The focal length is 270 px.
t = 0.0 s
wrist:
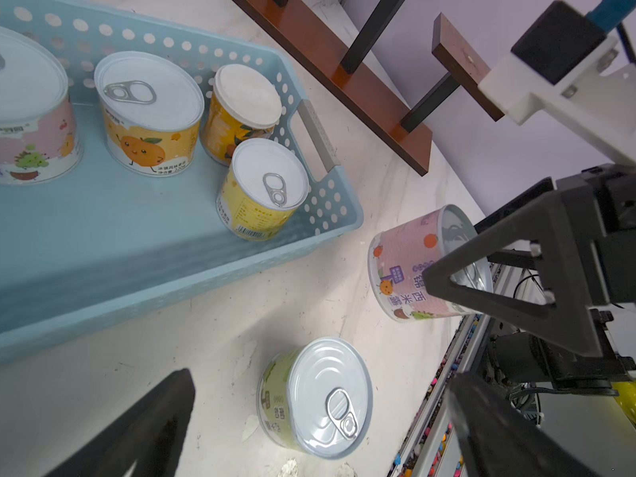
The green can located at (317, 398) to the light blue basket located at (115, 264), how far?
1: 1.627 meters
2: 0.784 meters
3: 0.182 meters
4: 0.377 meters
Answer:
3: 0.182 meters
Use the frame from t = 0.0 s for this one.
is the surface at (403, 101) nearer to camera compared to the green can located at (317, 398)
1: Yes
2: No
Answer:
2: No
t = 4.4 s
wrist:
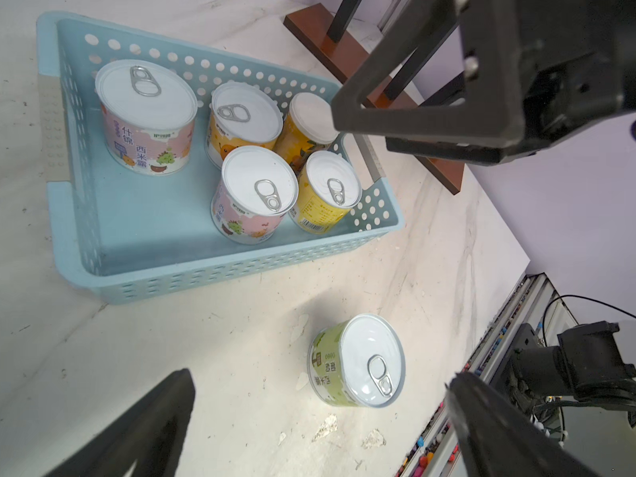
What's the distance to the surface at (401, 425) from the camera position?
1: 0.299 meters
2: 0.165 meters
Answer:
1: 0.299 meters
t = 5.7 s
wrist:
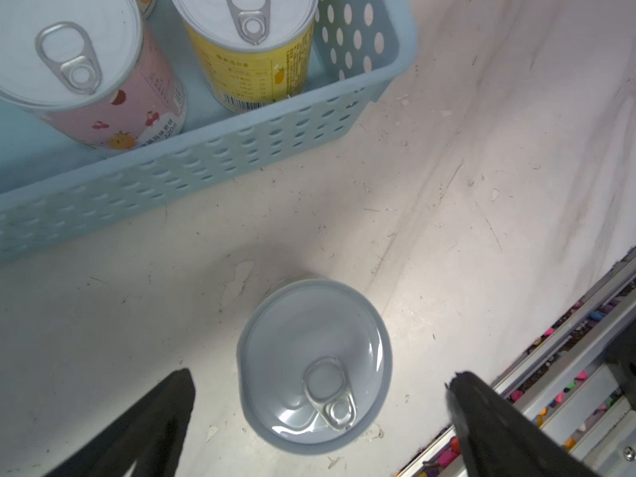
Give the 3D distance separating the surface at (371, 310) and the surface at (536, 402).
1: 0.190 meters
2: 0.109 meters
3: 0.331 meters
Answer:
1: 0.190 meters
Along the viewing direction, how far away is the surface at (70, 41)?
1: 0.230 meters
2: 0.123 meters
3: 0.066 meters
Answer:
2: 0.123 meters
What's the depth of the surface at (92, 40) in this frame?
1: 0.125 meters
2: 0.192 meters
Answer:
1: 0.125 meters
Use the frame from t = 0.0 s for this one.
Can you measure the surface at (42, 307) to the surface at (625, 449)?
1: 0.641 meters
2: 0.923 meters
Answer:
2: 0.923 meters
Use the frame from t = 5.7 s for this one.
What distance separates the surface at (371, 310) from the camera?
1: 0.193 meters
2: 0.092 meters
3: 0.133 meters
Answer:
3: 0.133 meters
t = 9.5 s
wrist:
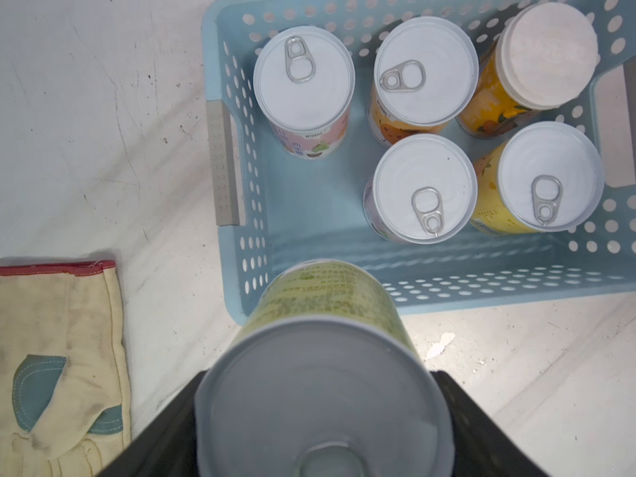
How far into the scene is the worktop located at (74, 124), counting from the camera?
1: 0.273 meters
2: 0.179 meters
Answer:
1: 0.273 meters
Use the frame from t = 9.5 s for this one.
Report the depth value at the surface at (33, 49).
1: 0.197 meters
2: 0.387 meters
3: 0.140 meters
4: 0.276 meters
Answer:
4: 0.276 meters
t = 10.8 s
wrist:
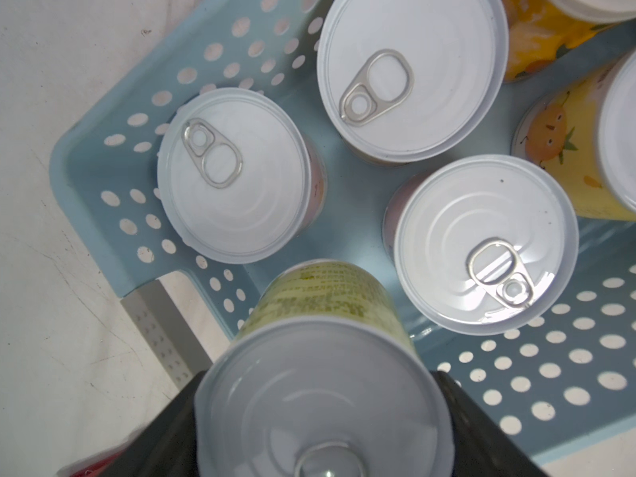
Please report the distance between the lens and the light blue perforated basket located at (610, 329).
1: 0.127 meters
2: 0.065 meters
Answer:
1: 0.127 meters
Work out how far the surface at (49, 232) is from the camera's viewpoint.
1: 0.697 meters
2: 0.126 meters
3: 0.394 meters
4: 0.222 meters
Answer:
4: 0.222 meters
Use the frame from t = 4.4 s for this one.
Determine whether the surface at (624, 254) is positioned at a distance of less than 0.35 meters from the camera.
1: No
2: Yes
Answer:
1: No
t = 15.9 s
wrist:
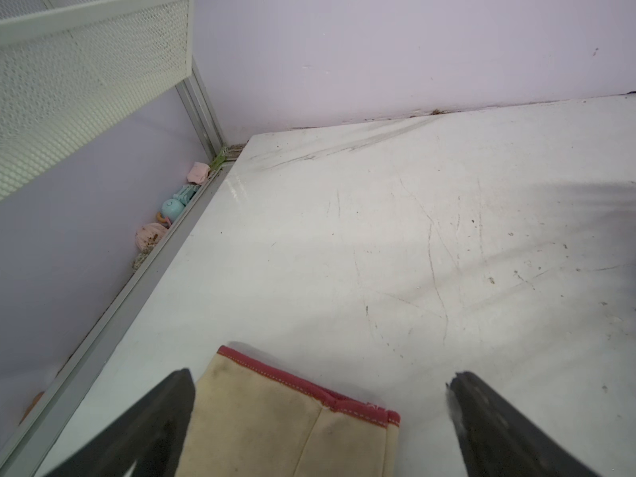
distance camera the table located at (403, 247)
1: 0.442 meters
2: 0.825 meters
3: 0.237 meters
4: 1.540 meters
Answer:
3: 0.237 meters
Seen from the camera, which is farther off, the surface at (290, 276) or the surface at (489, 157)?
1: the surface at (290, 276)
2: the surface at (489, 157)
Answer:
2: the surface at (489, 157)
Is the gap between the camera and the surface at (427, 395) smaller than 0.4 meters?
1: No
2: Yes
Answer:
2: Yes
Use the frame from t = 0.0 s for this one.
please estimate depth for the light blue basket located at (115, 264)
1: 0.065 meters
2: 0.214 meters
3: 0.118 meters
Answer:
2: 0.214 meters
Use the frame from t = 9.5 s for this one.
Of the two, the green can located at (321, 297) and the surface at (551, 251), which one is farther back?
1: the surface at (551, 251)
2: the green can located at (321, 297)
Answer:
1: the surface at (551, 251)
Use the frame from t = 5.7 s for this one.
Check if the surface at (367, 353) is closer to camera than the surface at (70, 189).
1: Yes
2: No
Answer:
2: No
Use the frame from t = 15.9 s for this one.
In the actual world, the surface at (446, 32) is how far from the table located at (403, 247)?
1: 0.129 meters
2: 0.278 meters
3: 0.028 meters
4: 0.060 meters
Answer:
2: 0.278 meters
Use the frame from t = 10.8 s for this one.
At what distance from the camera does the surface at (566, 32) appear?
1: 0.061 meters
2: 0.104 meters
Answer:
2: 0.104 meters
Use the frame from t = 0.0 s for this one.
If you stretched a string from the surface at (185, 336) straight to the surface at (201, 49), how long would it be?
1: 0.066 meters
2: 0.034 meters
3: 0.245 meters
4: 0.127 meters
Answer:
3: 0.245 meters
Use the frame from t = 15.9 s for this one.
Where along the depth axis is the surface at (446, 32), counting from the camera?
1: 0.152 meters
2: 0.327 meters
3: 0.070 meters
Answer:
2: 0.327 meters
